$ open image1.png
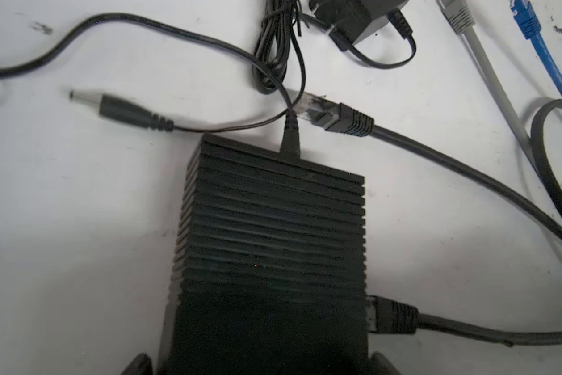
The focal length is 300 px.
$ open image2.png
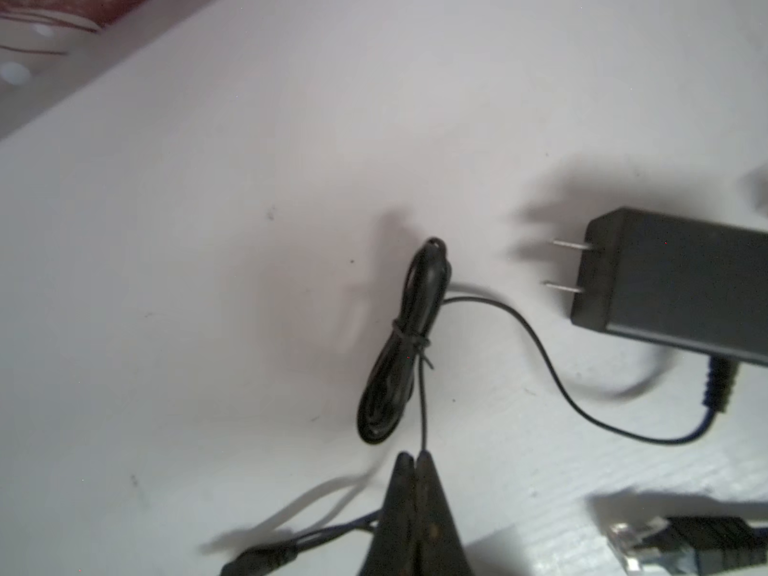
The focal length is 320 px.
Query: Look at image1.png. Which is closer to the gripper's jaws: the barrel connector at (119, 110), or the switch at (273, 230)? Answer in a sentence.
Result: Considering the barrel connector at (119, 110) and the switch at (273, 230), the one nearest the gripper tips turns out to be the switch.
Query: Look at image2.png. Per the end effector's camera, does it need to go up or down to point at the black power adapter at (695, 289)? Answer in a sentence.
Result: The gripper, to aim squarely at the black power adapter at (695, 289), must move in the image up.
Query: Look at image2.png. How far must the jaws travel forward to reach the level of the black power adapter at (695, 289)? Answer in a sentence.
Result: Looking down the gripper's axis, the fingertips are behind the black power adapter at (695, 289) by 18 millimetres.
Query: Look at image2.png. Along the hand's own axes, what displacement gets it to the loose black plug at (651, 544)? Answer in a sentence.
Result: Relative to the gripper's fingertips, the loose black plug at (651, 544) is positioned 77 millimetres right, 28 millimetres down and 5 millimetres back.
